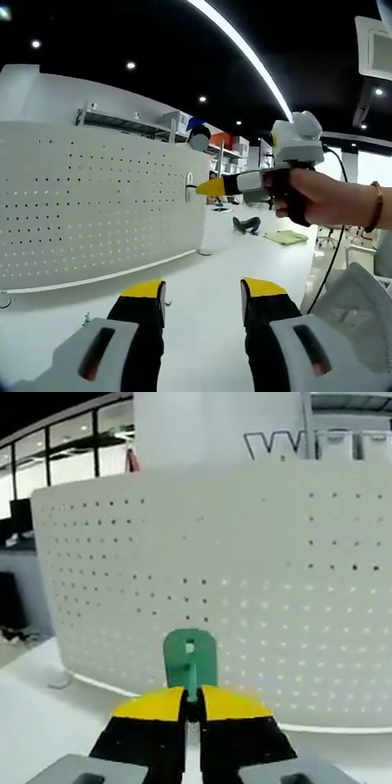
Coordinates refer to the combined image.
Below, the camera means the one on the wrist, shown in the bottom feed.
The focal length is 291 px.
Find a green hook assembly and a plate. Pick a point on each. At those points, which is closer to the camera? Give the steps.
Green hook assembly: at (191, 655), depth ≈ 13.0 cm
Plate: at (298, 584), depth ≈ 31.6 cm
Compare the depths: 13.0 < 31.6
Closer: green hook assembly
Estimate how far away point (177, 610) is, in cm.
38.7
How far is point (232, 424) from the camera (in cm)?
259.1
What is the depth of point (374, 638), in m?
0.291
